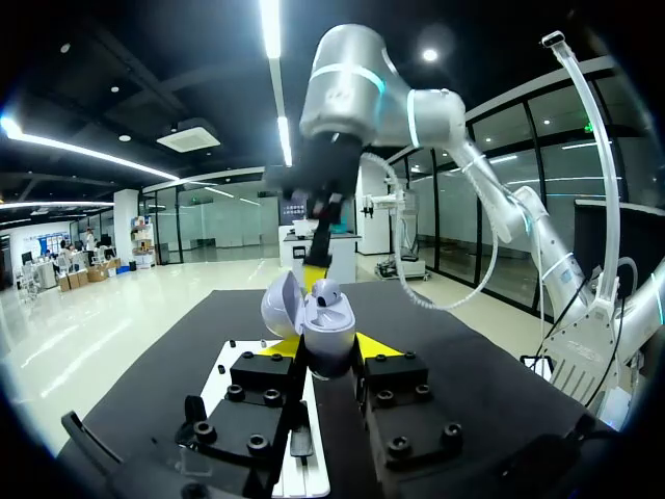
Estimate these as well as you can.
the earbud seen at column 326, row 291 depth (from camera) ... 11.0 centimetres
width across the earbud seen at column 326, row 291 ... 1.4 centimetres
